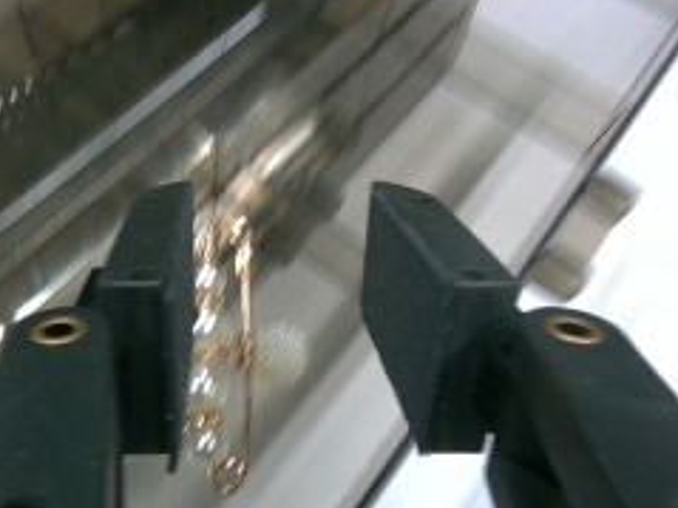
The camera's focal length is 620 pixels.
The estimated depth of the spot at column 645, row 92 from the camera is 12in.
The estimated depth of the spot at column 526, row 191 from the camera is 10in.
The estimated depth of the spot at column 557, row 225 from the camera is 5in.
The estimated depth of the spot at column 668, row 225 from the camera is 10in.
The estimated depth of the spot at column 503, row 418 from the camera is 3in.
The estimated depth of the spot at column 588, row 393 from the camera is 3in.
